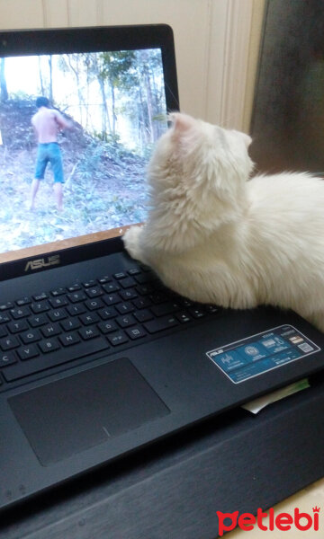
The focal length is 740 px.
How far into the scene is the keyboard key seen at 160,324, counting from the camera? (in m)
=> Around 0.576 m
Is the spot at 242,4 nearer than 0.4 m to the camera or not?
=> Nope
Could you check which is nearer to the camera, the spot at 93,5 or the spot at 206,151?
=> The spot at 206,151
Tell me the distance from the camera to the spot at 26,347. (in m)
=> Around 0.539 m
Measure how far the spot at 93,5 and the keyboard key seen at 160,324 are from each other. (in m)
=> Around 0.329 m
